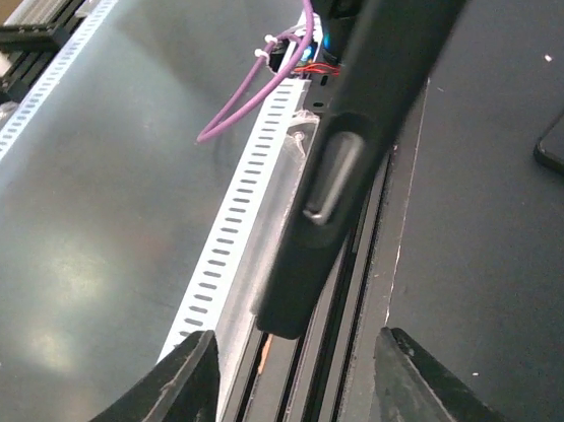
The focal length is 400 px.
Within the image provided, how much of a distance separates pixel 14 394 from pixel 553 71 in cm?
57.5

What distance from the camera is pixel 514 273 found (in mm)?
294

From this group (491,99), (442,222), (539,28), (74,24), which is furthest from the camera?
(74,24)

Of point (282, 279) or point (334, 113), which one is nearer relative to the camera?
point (334, 113)

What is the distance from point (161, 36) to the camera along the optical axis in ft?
1.877

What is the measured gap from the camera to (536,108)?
1.185 ft

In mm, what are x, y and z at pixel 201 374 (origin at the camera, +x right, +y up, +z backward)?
(-16, -33, -78)

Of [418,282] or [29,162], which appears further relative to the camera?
[29,162]

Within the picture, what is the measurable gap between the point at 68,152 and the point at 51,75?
18.5cm

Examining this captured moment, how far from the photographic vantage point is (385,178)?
36.3 centimetres

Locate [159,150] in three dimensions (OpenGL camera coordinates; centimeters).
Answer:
(-13.9, 6.8, -45.2)

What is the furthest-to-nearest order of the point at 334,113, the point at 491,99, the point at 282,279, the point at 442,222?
the point at 491,99 → the point at 442,222 → the point at 282,279 → the point at 334,113

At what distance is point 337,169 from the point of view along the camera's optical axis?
0.224 feet

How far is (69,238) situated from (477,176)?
404 millimetres

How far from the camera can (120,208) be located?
1.384 feet

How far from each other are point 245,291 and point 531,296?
219 mm

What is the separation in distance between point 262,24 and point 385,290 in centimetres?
39.2

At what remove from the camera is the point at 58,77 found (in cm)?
58.4

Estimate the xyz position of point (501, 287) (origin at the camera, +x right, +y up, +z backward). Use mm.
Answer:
(163, -57, -291)

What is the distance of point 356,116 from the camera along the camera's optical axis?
0.062 m

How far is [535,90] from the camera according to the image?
0.371 metres

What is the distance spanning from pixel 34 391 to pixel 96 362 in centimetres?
6.0
